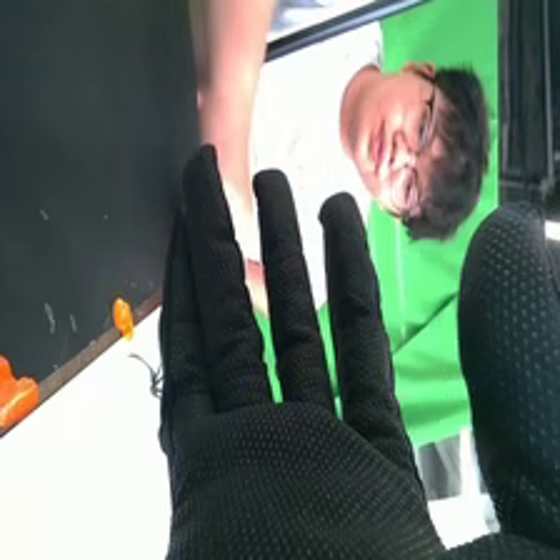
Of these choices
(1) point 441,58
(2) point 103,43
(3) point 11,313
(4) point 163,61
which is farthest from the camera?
(1) point 441,58

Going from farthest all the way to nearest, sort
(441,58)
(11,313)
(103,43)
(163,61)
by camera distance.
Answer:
(441,58), (163,61), (103,43), (11,313)

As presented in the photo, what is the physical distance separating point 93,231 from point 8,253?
0.053m

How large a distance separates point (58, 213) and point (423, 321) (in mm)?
1643

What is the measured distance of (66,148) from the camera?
172mm

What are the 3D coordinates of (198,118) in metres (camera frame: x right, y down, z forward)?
(-0.113, -0.120, 0.378)

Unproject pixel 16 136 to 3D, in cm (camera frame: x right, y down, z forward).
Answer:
(-13.7, -4.1, 14.4)

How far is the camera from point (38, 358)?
0.145 m

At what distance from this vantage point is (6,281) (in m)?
0.134

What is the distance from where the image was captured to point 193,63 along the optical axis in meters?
0.377

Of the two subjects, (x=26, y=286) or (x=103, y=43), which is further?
(x=103, y=43)

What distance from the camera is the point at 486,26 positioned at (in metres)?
1.185

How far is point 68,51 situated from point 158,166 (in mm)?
97

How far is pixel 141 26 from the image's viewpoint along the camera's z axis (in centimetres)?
26.0

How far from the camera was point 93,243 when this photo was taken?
186 mm

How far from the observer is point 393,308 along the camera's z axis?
154.6cm

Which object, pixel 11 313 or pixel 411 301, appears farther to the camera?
pixel 411 301

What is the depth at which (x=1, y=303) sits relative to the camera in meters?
0.132

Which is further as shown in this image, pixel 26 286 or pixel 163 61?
pixel 163 61

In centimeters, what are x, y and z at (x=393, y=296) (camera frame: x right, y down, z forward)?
(60.5, 5.6, 153.8)

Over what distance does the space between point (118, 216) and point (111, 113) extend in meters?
0.044

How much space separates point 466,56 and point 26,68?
4.857ft

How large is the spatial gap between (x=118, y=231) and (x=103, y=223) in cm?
1.4
